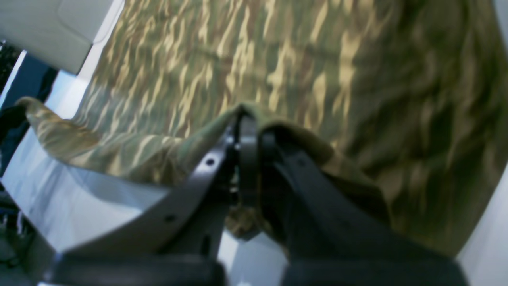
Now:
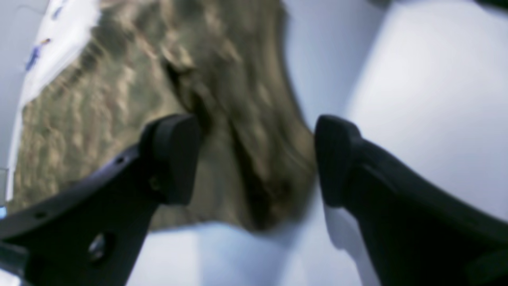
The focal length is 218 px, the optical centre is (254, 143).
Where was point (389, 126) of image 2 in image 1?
out of view
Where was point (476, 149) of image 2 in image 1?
out of view
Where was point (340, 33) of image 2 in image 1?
out of view
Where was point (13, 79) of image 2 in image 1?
out of view
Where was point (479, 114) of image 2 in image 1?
out of view
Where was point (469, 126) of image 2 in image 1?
out of view
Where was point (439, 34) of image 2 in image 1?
out of view
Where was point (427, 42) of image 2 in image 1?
out of view
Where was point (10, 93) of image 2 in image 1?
out of view
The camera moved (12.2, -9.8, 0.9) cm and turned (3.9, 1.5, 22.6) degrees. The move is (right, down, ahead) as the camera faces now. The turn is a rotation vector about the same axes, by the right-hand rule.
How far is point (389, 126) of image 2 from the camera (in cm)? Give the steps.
Match in image 1: out of view, so can't triangulate
Estimated depth: about 14.8 cm
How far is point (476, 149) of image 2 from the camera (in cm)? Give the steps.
Match in image 1: out of view, so can't triangulate
Estimated depth: about 12.4 cm
